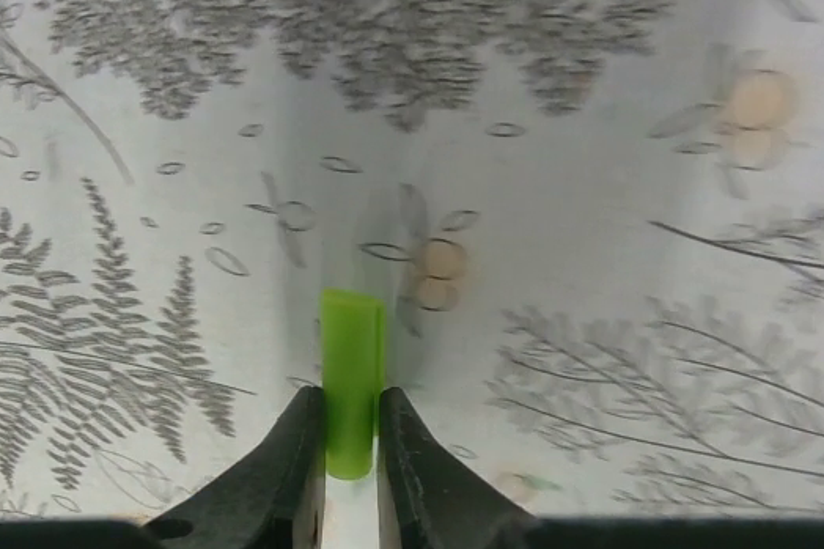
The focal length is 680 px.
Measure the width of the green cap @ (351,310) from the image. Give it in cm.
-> 1.3 cm
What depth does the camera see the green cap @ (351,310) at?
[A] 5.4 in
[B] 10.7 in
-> A
